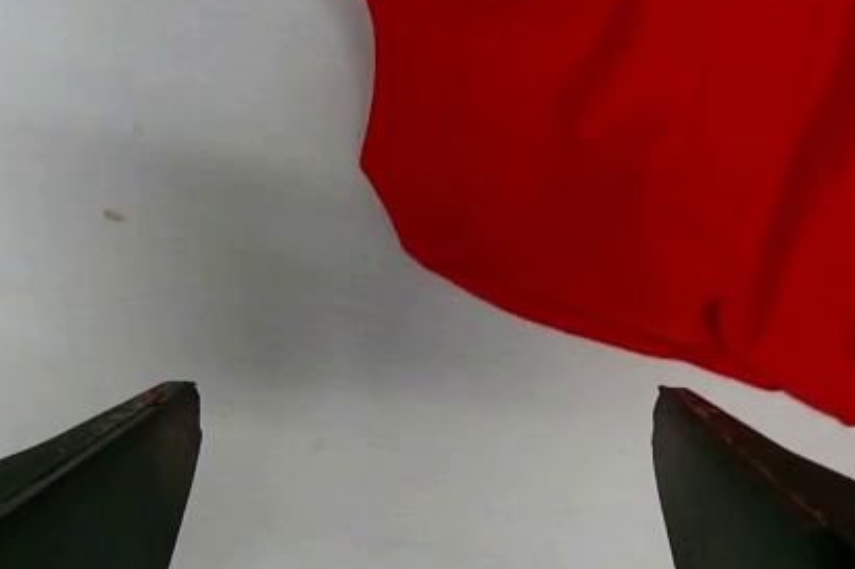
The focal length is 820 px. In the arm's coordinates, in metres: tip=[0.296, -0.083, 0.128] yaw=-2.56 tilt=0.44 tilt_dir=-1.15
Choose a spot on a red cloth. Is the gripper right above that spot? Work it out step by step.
Red cloth: pixel (755, 86)
Where the gripper would land: (410, 211)
Gap right in the image ~ 0.098 m
Gap up in the image ~ 0.036 m
Image right, in the arm's axes = (cos(yaw), sin(yaw)) = (cos(-2.56), sin(-2.56)) = (-0.836, -0.549)
Image up, in the arm's axes = (-sin(yaw), cos(yaw)) = (0.549, -0.836)
Move = gap right * image right + gap up * image up = 0.098 * (-0.836, -0.549) + 0.036 * (0.549, -0.836) = (-0.062, -0.084) m
New position = tip + move = (0.296, -0.083) + (-0.062, -0.084) = (0.234, -0.167) m
Length of the move = sqrt((-0.062)**2 + (-0.084)**2) = 0.104 m
Lined up (within 0.02 m)? 0.104 >= 0.02, so no
